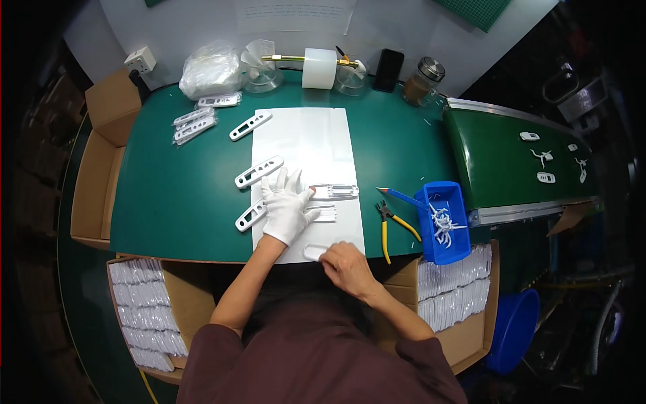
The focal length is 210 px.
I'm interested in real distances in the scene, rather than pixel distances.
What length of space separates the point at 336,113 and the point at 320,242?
0.344 metres

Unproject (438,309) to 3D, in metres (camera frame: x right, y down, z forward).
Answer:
(0.345, 0.308, 0.516)

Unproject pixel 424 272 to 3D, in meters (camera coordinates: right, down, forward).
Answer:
(0.278, 0.179, 0.526)

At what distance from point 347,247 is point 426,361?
26.8 centimetres

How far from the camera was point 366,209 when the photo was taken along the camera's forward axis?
487mm

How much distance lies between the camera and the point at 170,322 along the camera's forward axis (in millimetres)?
394

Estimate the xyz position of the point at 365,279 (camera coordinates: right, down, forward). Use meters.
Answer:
(0.072, 0.130, 0.366)

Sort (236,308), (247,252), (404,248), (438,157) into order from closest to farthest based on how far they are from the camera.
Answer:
(236,308) → (247,252) → (404,248) → (438,157)

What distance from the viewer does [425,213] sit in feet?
1.513

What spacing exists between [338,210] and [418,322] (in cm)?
30.8

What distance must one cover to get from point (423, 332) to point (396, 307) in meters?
0.099

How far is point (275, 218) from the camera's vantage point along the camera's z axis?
1.261ft

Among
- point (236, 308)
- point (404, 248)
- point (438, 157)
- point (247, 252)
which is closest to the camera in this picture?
point (236, 308)

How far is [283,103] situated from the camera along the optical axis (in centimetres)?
51.3

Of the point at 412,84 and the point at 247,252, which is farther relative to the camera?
the point at 412,84

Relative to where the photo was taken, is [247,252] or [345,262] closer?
[345,262]

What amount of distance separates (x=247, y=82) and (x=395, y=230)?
59.9cm

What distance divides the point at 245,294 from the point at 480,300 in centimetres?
76.5

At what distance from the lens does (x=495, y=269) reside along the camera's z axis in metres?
0.569

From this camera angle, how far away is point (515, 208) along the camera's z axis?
1.339ft

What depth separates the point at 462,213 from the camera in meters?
0.473

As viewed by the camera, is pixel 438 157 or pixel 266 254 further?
pixel 438 157

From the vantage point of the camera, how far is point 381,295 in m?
0.361
